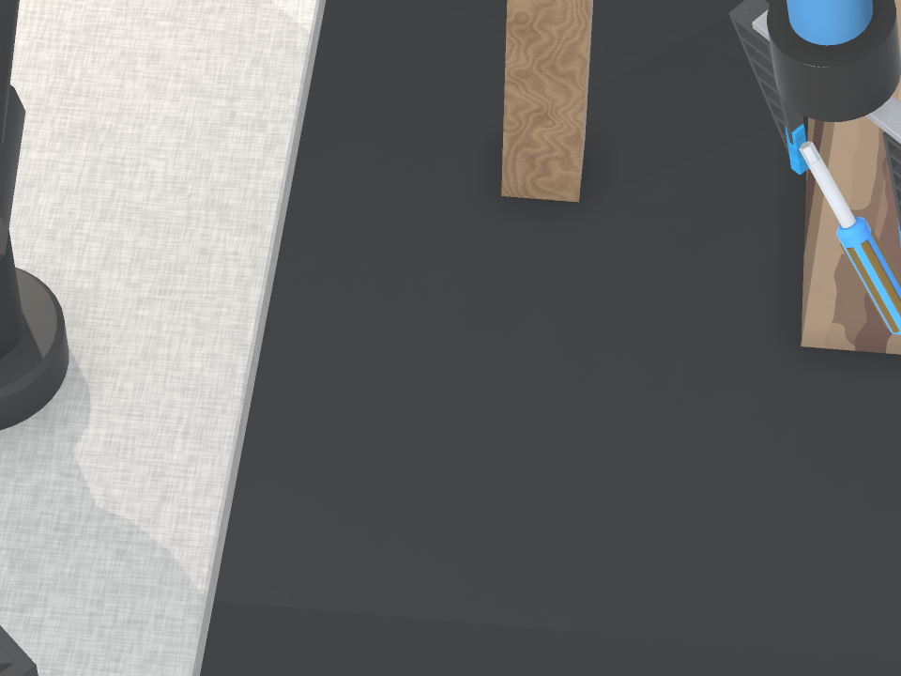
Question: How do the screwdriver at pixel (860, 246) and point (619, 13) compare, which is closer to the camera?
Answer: Pretty sure it's the screwdriver at pixel (860, 246).

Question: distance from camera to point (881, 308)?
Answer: 1.64 metres or so.

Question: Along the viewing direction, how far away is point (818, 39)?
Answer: Somewhere near 1.44 metres.

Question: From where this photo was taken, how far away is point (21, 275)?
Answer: Roughly 1.71 metres.

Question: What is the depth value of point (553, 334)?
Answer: Approximately 2.83 metres.

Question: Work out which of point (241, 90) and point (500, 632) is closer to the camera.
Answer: Point (241, 90) is nearer the lens.

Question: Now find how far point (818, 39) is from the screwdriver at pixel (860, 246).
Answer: Just about 0.21 metres.

